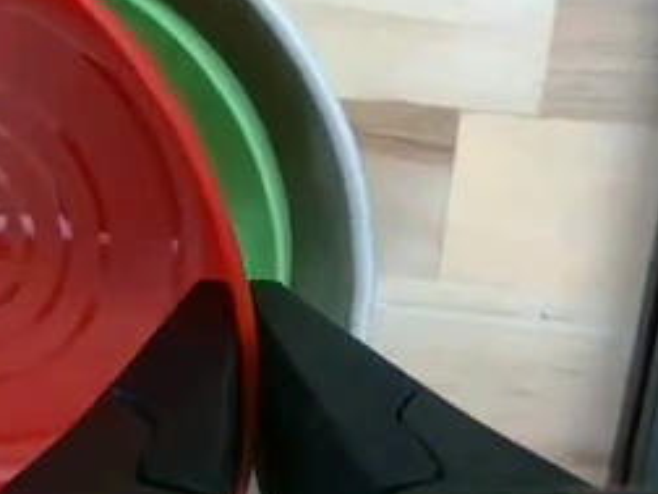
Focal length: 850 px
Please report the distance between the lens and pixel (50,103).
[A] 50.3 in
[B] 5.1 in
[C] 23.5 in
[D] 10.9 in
[B]
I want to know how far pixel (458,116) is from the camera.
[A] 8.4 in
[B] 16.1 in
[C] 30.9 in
[A]
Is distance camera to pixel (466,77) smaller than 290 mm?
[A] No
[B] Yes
[B]
